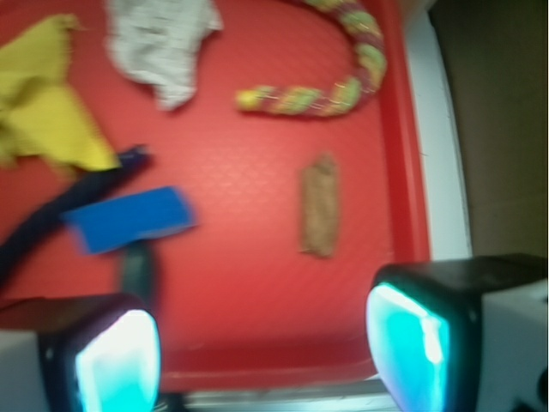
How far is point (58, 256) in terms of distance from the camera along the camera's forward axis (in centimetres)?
17.8

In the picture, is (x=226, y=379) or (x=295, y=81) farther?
(x=295, y=81)

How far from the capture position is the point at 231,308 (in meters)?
0.18

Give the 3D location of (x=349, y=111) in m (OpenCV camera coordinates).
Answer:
(0.063, -0.070, 0.200)

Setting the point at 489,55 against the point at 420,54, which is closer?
the point at 489,55

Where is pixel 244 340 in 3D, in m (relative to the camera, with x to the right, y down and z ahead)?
(-0.010, 0.084, 0.180)

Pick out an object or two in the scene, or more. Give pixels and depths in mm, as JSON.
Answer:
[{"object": "wood chip", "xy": [318, 216], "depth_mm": 183}]

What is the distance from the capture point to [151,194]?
17.5 cm

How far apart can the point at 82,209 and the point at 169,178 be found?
0.184 ft

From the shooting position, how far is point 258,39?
0.20 m

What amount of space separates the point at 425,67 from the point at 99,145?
9.66 inches

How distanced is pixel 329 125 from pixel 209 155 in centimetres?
8.6

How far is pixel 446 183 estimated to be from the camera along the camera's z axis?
20.4cm

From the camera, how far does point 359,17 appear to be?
19.2 cm

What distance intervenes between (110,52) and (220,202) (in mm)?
137

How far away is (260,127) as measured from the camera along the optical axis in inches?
7.71

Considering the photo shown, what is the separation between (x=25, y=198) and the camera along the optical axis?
0.18 m
